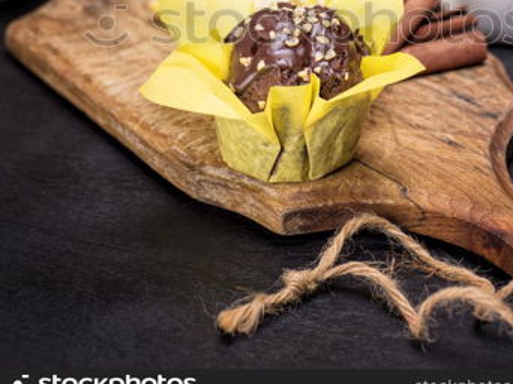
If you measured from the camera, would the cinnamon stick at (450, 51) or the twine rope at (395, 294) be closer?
Pretty sure it's the twine rope.
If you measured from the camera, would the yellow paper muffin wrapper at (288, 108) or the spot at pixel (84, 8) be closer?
Pretty sure it's the yellow paper muffin wrapper at (288, 108).
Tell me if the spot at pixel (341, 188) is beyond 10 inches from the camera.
Yes.
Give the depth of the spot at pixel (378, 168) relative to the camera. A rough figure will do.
Roughly 69 centimetres.
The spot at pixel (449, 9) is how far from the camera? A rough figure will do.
79 centimetres or so.
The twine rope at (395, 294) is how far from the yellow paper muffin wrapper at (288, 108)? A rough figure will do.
Somewhere around 9 centimetres.
